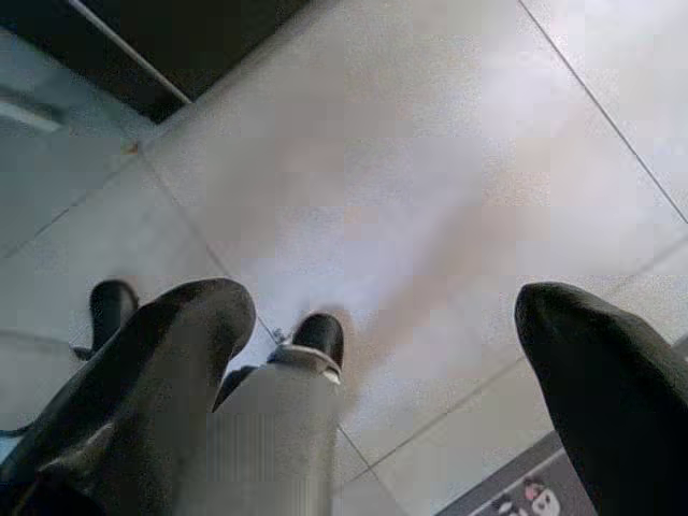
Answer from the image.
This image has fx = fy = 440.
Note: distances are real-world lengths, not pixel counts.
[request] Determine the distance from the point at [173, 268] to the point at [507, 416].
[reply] 534mm.
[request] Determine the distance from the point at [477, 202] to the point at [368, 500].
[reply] 465mm.
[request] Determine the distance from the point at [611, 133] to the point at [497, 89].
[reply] 173mm.
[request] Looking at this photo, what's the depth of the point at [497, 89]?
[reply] 616mm.
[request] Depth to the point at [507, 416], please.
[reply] 628mm.
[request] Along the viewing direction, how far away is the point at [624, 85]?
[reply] 609mm.
